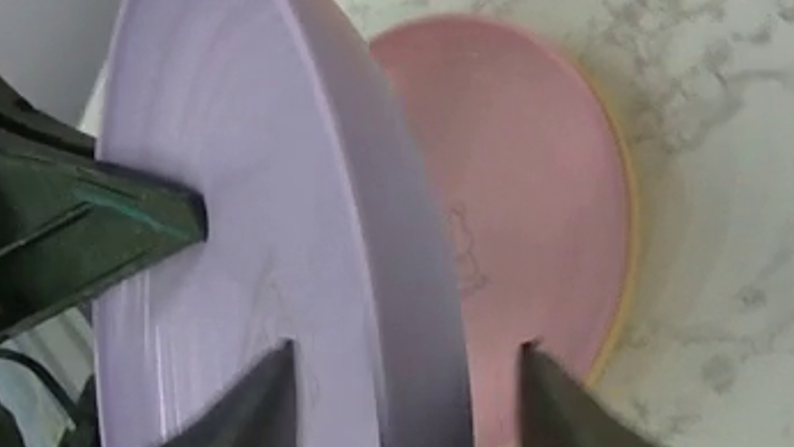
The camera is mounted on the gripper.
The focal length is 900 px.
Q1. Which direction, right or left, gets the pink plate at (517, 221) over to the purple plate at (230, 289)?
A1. Left.

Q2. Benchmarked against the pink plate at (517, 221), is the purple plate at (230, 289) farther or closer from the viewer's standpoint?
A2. Closer.

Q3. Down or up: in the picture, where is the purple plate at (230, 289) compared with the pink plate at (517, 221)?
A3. Down.

